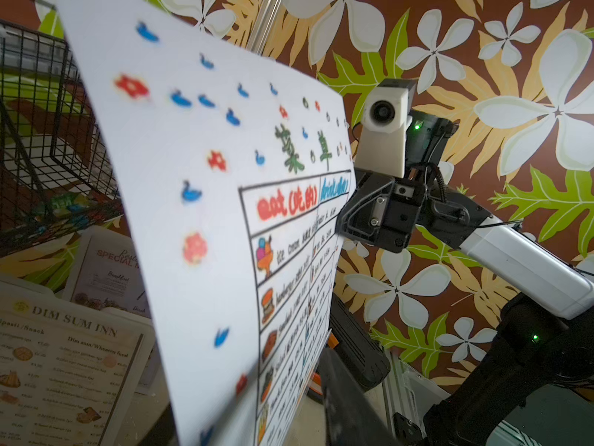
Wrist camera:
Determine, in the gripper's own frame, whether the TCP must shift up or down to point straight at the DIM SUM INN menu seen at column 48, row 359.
down
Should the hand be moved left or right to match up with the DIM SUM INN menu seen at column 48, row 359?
left
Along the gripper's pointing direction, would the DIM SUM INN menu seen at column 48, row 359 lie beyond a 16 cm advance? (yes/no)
no
